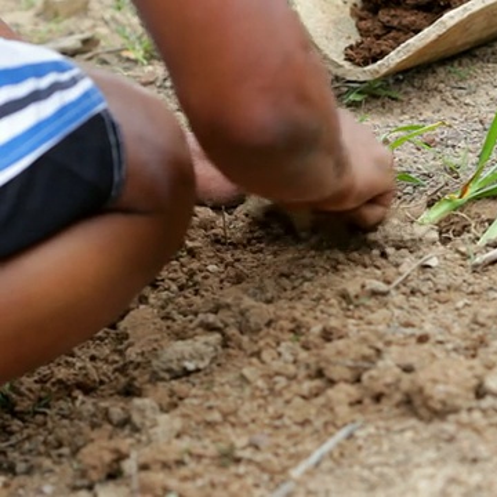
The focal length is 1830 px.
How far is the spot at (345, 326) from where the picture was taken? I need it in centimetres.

~132.5 centimetres

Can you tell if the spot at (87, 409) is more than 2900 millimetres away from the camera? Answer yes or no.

no

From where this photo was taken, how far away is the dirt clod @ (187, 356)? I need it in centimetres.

~132.4 centimetres

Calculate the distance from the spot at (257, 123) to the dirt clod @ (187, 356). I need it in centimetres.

~21.7 centimetres

